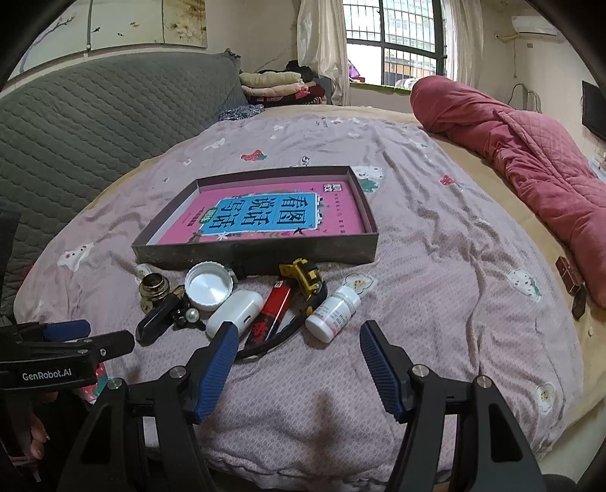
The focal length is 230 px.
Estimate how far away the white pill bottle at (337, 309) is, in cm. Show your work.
Physical size ≈ 5.0 cm
Edges: (313, 334), (355, 293)
Size in the image = √((355 − 313)² + (334 − 293)²) = 59 px
Depth = focal length × physical size ÷ size in the image = 230 × 5.0 ÷ 59 = 19.5 cm
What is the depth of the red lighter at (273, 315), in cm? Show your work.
Physical size ≈ 2.1 cm
Edges: (261, 309), (281, 320)
Size in the image = √((281 − 261)² + (320 − 309)²) = 23 px
Depth = focal length × physical size ÷ size in the image = 230 × 2.1 ÷ 23 = 21.0 cm
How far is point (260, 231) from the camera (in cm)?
29.4
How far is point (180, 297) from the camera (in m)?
0.216
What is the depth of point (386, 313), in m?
0.192
